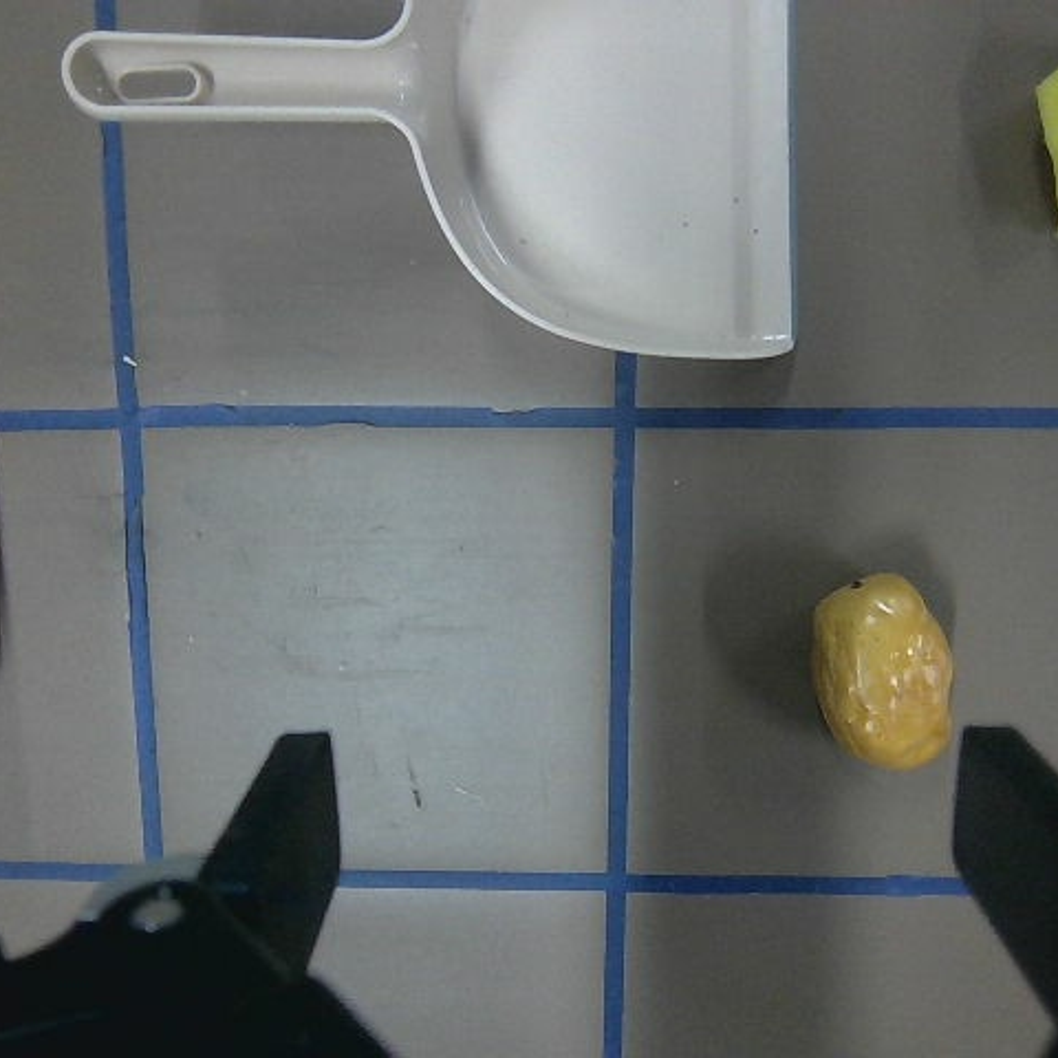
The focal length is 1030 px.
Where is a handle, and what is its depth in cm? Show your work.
Position in the image: (117, 76)
Edge pixels: (68, 90), (415, 60)
Size in the image = √((415 − 68)² + (90 − 60)²) = 348 px
True size ≈ 14.9 cm
Distance from the camera = focal length × true size / size in the image = 1030 × 14.9 / 348 = 44.1 cm
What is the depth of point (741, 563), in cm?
50.2
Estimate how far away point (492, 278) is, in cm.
45.4
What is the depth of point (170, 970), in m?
0.090
